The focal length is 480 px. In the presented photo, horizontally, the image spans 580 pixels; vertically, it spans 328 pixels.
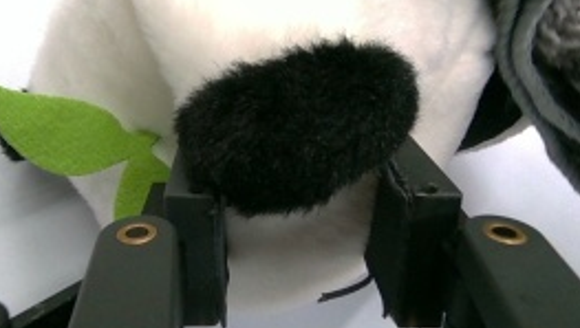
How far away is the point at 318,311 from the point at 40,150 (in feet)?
0.407

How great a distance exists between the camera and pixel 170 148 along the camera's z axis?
0.106 m

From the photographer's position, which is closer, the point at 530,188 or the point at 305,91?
the point at 305,91

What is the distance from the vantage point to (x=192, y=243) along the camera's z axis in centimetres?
7.9

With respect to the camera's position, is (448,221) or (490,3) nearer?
(448,221)

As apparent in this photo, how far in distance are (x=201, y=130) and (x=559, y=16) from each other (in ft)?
0.305

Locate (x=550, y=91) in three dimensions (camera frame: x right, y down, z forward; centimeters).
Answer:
(6.6, -1.9, 12.6)

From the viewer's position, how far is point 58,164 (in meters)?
0.106

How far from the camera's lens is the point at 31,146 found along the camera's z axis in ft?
0.328

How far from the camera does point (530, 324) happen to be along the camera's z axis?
0.056 metres

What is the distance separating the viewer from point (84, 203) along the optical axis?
0.164 meters

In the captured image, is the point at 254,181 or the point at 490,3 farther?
the point at 490,3

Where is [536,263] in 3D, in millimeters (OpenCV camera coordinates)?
(32, 13, 67)

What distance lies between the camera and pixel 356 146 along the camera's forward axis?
7.9 cm

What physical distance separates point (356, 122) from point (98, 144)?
6.0cm

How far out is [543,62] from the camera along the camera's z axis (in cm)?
12.4
